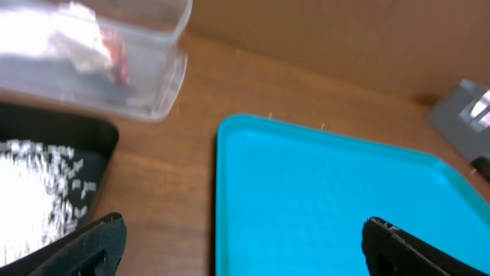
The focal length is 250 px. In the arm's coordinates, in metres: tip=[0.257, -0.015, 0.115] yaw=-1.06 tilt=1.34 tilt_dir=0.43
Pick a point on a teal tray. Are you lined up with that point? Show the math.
Teal tray: pixel (308, 180)
Going straight down, the gripper lands: below the image
Gap right in the image ~ 0.122 m
Gap up in the image ~ 0.153 m
Image right, in the arm's axes = (cos(yaw), sin(yaw)) = (cos(-1.06), sin(-1.06)) = (0.489, -0.872)
Image up, in the arm's axes = (-sin(yaw), cos(yaw)) = (0.872, 0.489)
Move = gap right * image right + gap up * image up = 0.122 * (0.489, -0.872) + 0.153 * (0.872, 0.489) = (0.193, -0.032) m
New position = tip + move = (0.257, -0.015) + (0.193, -0.032) = (0.450, -0.047) m
Distance to move = sqrt(0.193**2 + (-0.032)**2) = 0.196 m
Lined up (within 0.02 m)? 0.196 >= 0.02, so no
